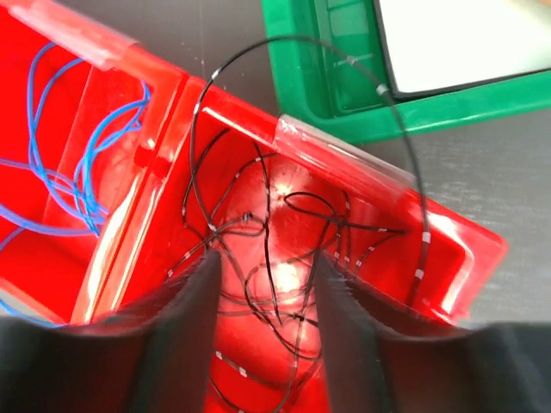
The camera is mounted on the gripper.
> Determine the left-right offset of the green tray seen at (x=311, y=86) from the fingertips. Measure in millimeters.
18 millimeters to the right
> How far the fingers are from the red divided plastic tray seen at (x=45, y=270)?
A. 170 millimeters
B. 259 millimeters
A
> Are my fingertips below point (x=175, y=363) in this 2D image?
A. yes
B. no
B
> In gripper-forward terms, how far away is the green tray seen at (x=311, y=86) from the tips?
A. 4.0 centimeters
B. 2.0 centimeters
A
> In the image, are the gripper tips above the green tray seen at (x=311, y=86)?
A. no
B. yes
A
